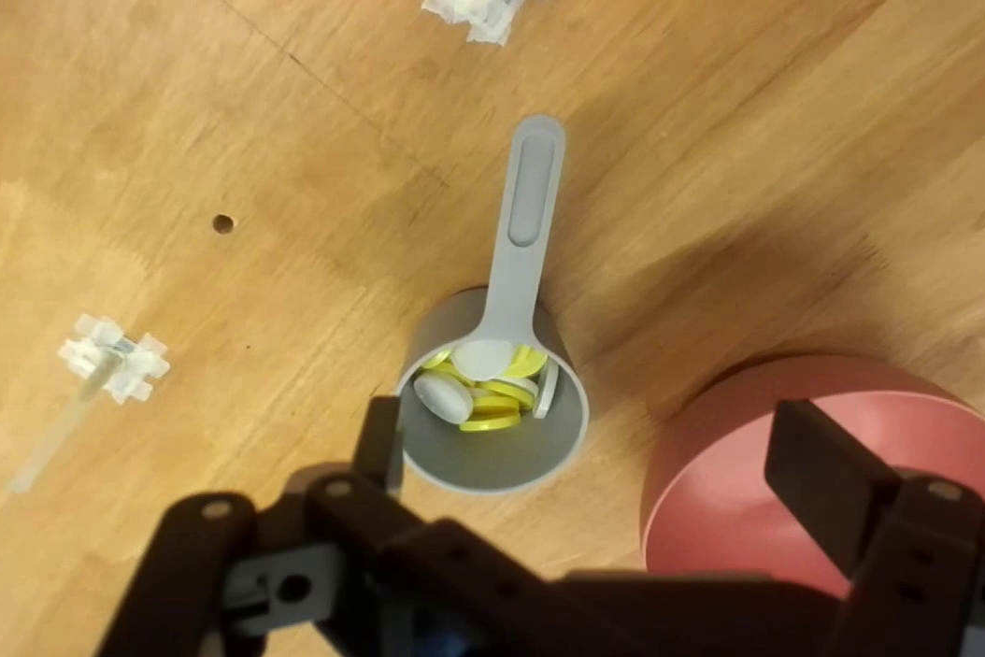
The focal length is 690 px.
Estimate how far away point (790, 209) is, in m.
0.305
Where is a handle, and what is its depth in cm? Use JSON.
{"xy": [540, 141], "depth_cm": 23.7}
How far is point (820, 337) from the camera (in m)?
0.339
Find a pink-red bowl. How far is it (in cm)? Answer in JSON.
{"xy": [719, 526], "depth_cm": 38.8}
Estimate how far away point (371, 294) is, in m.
0.329
